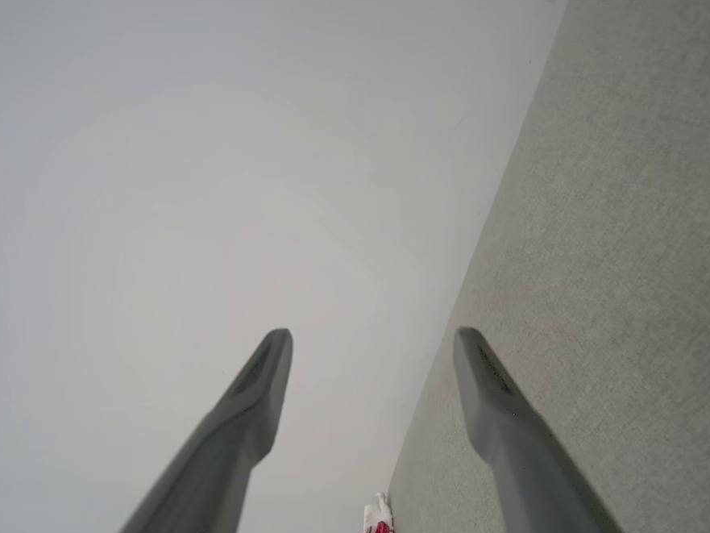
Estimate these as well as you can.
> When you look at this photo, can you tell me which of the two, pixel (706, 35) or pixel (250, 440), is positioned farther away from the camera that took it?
pixel (706, 35)
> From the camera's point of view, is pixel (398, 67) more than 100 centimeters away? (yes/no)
no
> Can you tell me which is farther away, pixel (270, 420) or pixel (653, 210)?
pixel (653, 210)
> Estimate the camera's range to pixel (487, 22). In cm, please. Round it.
approximately 45 centimeters
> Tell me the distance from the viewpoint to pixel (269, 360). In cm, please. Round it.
approximately 10 centimeters
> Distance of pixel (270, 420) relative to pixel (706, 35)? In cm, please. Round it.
approximately 24 centimeters
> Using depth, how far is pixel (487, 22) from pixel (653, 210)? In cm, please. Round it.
approximately 36 centimeters
